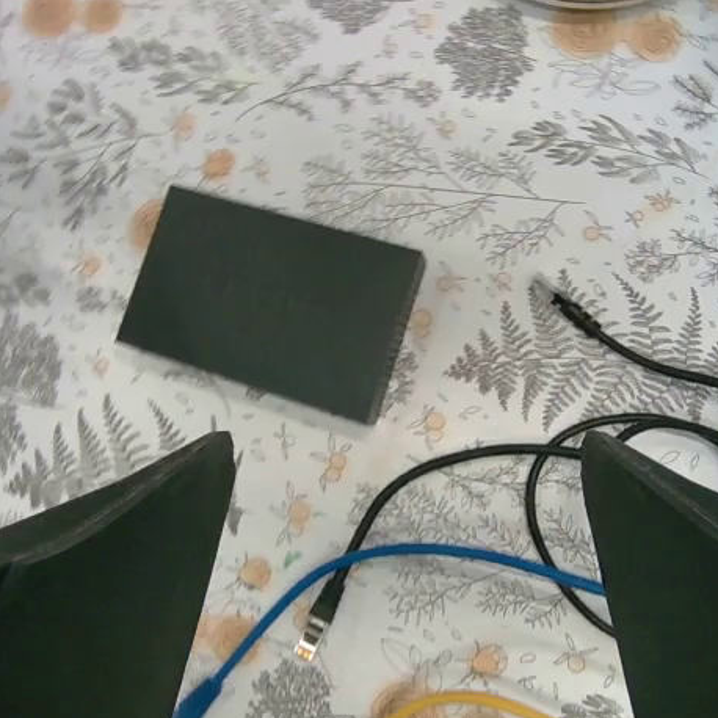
Only counting the approach direction, the small black box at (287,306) is forward of the fingertip plane by 16.6 cm.
The off-center distance of the small black box from the gripper centerline is 6.8 cm left.
